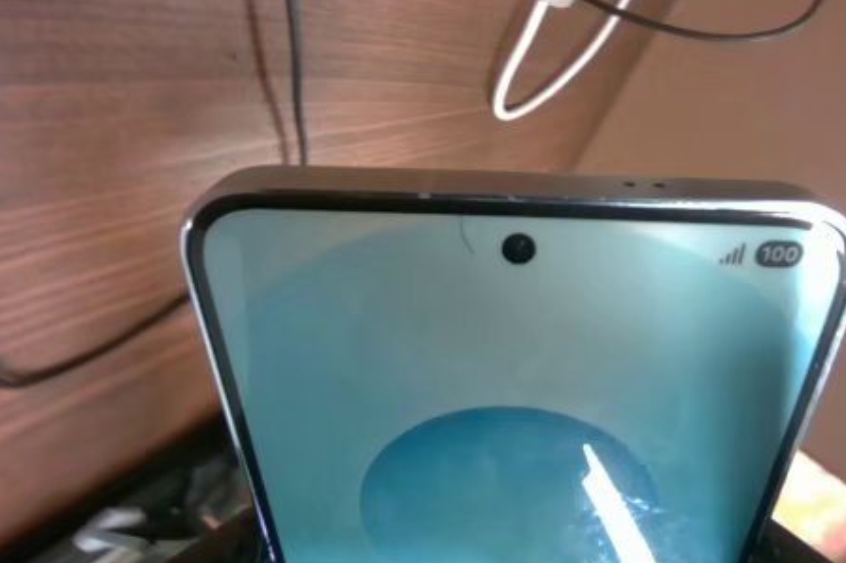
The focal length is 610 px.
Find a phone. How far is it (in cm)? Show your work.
Position in the image: (522, 350)
Opposite edges: (227, 414), (809, 414)
Size in the image = 809 − 227 = 582 px
Physical size ≈ 7.0 cm
Distance from the camera = focal length × physical size ÷ size in the image = 610 × 7.0 ÷ 582 = 7.3 cm
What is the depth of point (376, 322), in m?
0.07
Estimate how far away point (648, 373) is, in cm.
7.0
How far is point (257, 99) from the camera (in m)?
0.27
